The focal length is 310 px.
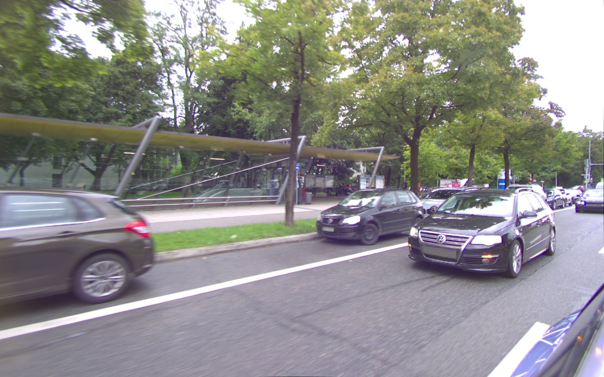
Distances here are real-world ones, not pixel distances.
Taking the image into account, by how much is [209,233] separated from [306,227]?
9.76 ft

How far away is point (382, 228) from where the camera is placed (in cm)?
846

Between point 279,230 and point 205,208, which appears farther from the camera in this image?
point 205,208

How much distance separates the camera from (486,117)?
731 inches

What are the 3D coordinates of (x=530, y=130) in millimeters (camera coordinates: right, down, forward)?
(16349, -3664, 21974)

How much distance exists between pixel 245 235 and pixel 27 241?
524 centimetres

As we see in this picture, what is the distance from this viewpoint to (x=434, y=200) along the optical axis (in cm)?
1166

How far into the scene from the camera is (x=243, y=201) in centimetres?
1734

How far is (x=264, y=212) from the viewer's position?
14.2 m

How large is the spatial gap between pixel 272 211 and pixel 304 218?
128 inches

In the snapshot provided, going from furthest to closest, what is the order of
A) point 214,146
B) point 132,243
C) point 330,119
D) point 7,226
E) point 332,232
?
point 214,146
point 330,119
point 332,232
point 132,243
point 7,226

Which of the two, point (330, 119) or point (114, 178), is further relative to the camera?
point (114, 178)

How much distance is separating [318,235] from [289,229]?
881 mm

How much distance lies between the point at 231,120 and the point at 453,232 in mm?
35162

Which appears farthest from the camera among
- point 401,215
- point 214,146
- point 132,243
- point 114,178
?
point 114,178

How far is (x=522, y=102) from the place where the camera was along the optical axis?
18.4 meters

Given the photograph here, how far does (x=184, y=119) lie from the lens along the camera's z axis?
35.3 meters

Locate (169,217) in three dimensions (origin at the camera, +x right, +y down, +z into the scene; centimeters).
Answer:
(-483, 120, 1176)

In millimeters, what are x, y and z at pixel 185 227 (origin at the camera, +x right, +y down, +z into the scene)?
(-3490, 1285, 9683)

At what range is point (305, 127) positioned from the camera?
90.9 ft

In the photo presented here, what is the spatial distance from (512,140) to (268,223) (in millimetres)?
21606

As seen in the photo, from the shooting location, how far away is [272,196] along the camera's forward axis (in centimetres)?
1870

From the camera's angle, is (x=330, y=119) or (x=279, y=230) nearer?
(x=279, y=230)
